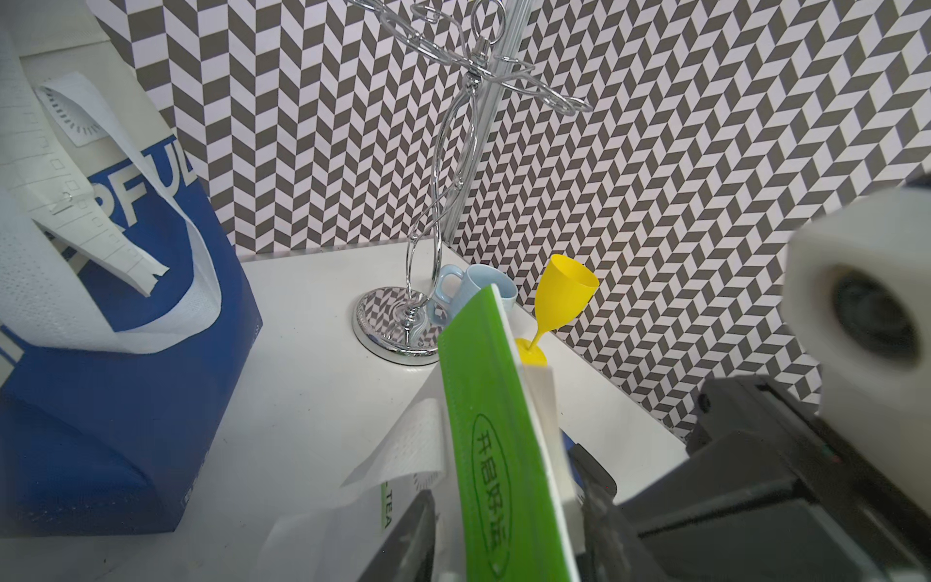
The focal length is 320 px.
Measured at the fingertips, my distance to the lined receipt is 0.244 m.
